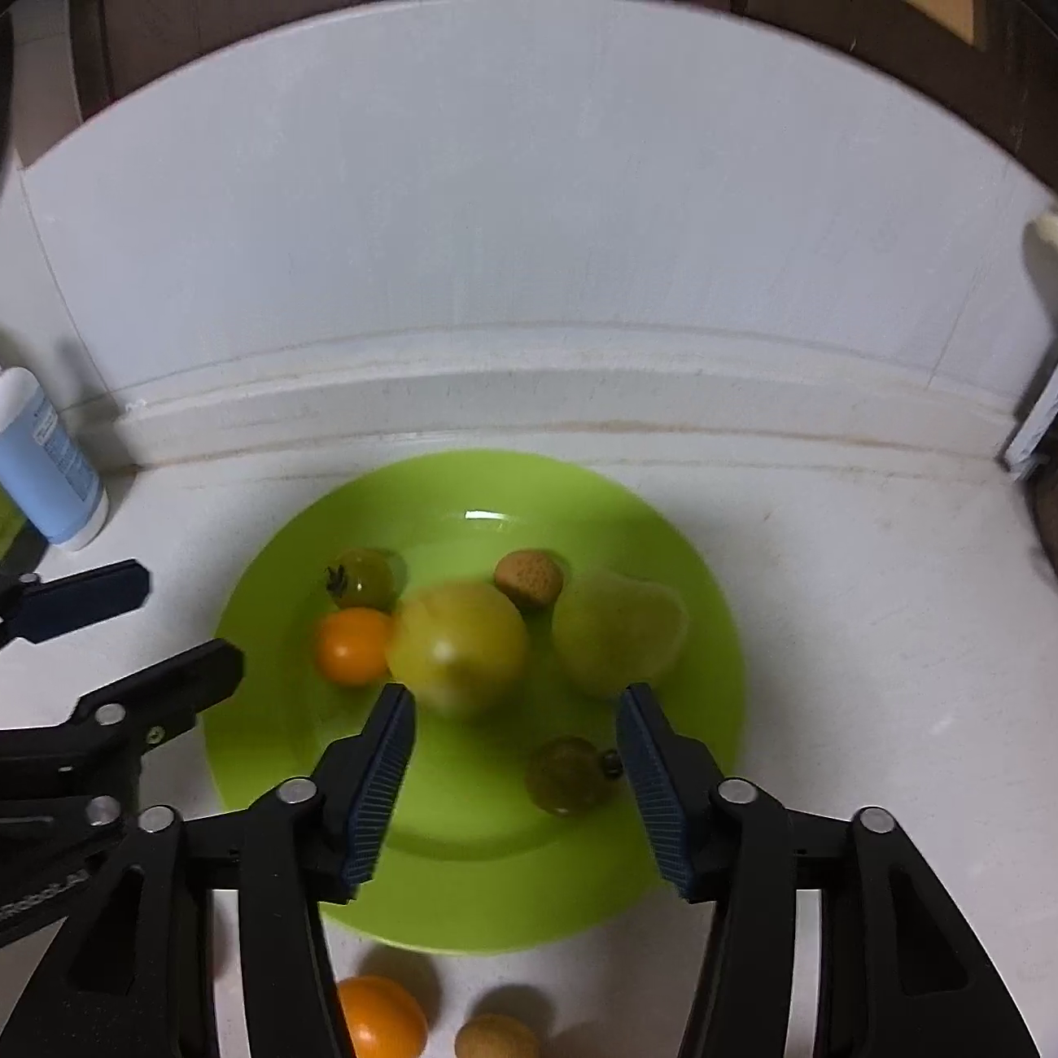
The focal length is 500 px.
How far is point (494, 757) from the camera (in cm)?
17.8
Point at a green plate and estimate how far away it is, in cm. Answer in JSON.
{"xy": [483, 872], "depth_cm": 14.6}
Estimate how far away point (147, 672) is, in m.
0.097
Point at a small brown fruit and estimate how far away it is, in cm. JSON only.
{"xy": [529, 578], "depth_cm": 19.9}
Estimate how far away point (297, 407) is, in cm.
27.0
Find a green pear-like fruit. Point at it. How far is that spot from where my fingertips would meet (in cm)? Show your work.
Where the fingertips would meet: at (519, 697), depth ≈ 12.9 cm
Green pear-like fruit: at (619, 630), depth ≈ 16.2 cm
Forward = object depth - fingertip depth = 16.2 - 12.9 = 3.3 cm
Right of the fingertips ≈ 3.3 cm
Down from the fingertips ≈ -1.3 cm
Distance = √(forward² + right² + down²) = √(3.3² + 3.3² + (-1.3)²) = 4.8 cm
